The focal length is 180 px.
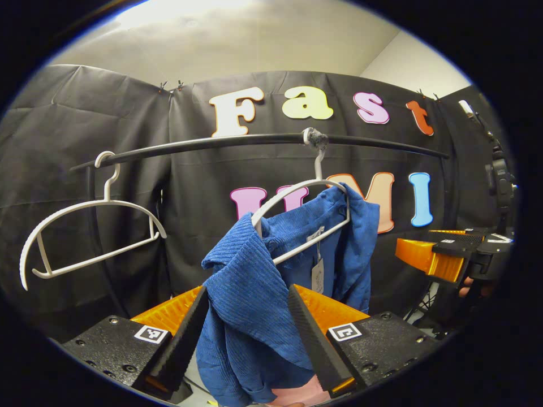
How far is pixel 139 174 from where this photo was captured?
59.3 cm

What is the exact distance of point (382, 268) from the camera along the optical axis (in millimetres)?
667

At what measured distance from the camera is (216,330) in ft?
0.397

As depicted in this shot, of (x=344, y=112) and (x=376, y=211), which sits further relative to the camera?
(x=344, y=112)

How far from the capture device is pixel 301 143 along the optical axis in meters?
0.248

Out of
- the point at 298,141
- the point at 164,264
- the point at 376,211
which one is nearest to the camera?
the point at 298,141

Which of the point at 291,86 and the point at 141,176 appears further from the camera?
the point at 291,86

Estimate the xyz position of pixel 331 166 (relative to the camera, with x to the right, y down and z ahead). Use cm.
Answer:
(24.4, -16.9, 69.3)

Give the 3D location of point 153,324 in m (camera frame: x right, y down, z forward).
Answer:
(-0.063, 0.077, 0.062)

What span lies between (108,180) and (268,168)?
582 millimetres

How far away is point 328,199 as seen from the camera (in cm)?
30.5

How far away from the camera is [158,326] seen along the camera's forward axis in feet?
0.201

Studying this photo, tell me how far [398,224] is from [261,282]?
2.642ft

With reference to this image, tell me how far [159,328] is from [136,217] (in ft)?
2.225

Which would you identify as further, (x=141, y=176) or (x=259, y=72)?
(x=259, y=72)

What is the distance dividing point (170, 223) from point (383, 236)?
3.096ft

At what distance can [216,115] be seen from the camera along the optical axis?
735 millimetres

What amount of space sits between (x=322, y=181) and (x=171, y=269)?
792 mm

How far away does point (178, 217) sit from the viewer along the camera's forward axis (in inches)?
28.04

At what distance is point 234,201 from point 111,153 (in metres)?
0.538

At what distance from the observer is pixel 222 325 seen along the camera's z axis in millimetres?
124

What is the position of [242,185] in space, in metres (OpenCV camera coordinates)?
(-0.116, -0.082, 0.714)

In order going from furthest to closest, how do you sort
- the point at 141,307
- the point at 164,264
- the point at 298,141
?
the point at 164,264 > the point at 141,307 > the point at 298,141
